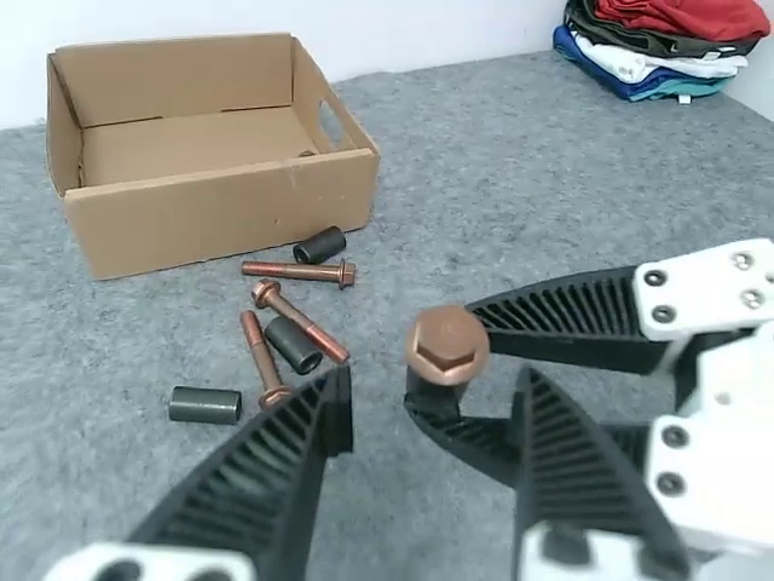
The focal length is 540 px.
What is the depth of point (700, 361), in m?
0.12
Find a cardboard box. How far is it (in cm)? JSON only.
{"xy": [178, 138], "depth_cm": 45.7}
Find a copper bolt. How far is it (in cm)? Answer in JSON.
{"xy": [342, 272], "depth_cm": 35.5}
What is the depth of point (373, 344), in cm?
33.8
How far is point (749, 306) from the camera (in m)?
0.12
